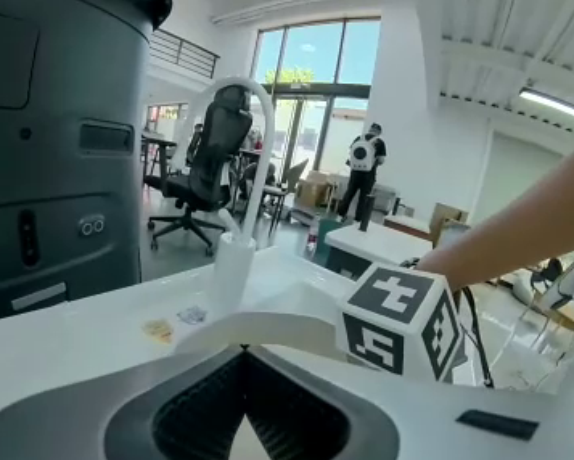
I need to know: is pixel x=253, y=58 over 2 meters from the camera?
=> yes
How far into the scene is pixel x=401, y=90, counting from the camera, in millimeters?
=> 3874 millimeters
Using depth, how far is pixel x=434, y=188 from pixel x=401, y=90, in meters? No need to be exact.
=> 1.82 meters
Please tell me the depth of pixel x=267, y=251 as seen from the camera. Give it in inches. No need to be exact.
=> 23 inches
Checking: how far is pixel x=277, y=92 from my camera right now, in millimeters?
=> 5410 millimeters
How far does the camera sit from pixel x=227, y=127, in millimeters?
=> 1391 millimeters
